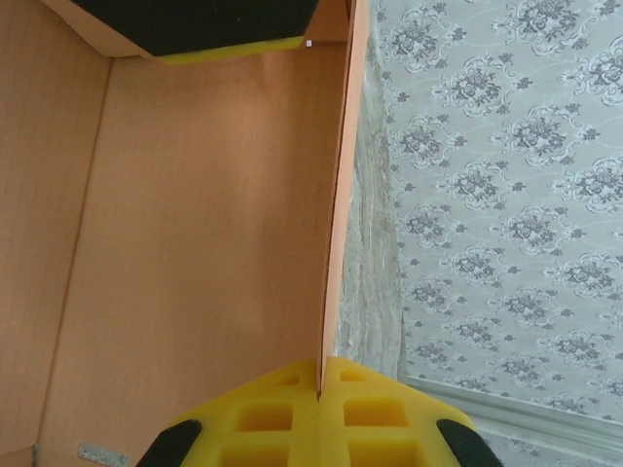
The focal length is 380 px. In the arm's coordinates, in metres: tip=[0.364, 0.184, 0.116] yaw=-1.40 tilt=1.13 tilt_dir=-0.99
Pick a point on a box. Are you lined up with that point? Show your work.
Box: pixel (173, 206)
Spot straight below the gripper: (77, 325)
Error right in the image ≈ 0.020 m
Error up in the image ≈ 0.043 m
Image right, in the arm's axes = (cos(yaw), sin(yaw)) = (cos(-1.40), sin(-1.40)) = (0.170, -0.985)
Image up, in the arm's axes = (-sin(yaw), cos(yaw)) = (0.985, 0.170)
Move = error right * image right + error up * image up = 0.020 * (0.170, -0.985) + 0.043 * (0.985, 0.170) = (0.046, -0.012) m
Target = tip + move = (0.364, 0.184) + (0.046, -0.012) = (0.410, 0.172) m
Length of the move = sqrt(0.046^2 + (-0.012)^2) = 0.048 m
Lined up (within 0.02 m)? 0.048 >= 0.02, so no
